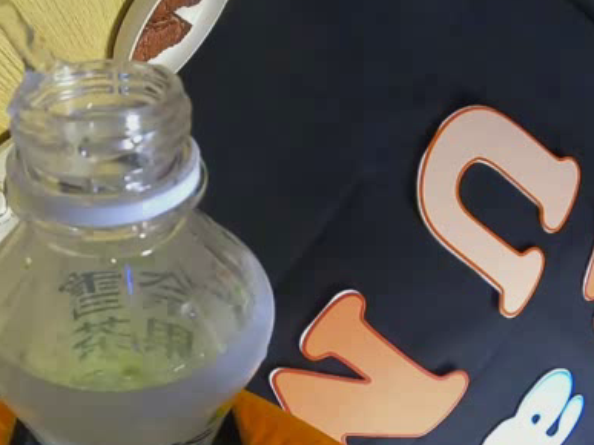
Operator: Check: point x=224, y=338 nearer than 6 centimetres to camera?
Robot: No.
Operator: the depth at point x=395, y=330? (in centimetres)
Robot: ~73.5 centimetres.
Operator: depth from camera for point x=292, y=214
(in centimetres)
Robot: ~71.8 centimetres.
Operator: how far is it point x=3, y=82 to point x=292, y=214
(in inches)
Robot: ~18.3 inches.
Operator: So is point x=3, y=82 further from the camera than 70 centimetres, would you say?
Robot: No.
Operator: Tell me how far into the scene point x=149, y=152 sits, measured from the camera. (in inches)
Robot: ~2.9 inches.
